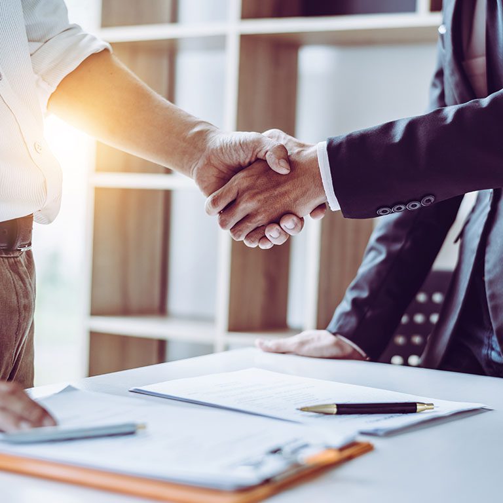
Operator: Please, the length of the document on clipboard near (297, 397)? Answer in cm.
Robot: 35.1
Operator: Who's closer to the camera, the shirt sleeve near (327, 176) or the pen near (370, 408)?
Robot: pen
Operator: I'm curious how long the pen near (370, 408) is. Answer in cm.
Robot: 12.8
